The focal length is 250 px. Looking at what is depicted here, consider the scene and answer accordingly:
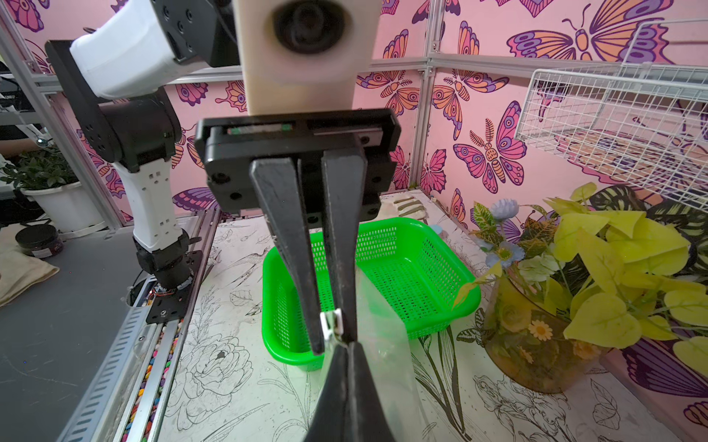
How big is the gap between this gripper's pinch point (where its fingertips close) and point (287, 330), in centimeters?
41.0

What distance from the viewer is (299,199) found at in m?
0.110

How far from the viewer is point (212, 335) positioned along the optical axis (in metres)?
0.489

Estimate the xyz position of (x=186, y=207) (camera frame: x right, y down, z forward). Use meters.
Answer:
(-0.546, -0.029, 0.839)

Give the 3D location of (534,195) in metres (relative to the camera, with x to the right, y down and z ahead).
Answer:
(0.404, -0.044, 0.537)

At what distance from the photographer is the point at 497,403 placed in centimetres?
38.0

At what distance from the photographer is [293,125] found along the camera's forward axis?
0.126 metres

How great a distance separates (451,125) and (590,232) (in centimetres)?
56.2

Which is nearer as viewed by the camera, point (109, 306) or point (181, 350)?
point (181, 350)

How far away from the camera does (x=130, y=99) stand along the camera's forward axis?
0.334 m

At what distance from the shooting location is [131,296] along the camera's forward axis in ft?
1.812

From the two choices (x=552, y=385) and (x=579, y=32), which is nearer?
(x=552, y=385)

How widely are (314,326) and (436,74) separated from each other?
0.891 meters

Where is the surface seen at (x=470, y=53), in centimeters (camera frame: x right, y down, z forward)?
(31.8, -39.6, 64.4)

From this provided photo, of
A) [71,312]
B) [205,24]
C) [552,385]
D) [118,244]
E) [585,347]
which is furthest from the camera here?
[118,244]

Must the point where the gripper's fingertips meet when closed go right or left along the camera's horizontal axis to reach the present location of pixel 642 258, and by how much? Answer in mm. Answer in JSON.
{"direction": "right", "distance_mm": 306}

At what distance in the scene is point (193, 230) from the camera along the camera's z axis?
0.764 m

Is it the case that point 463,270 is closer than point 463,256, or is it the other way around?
point 463,270

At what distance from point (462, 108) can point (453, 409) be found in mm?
675

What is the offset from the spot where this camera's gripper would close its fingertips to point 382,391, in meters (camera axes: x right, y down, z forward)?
(0.014, 0.016, 0.006)

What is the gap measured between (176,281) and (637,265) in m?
0.758

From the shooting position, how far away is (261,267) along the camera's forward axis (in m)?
0.634

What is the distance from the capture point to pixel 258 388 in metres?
0.411

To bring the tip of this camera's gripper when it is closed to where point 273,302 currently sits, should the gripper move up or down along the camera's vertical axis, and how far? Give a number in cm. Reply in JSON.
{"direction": "down", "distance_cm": 9.1}

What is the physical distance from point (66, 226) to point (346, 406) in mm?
1068

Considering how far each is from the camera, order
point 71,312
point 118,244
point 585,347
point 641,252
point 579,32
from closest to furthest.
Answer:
1. point 641,252
2. point 585,347
3. point 579,32
4. point 71,312
5. point 118,244

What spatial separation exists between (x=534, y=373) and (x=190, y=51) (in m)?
0.559
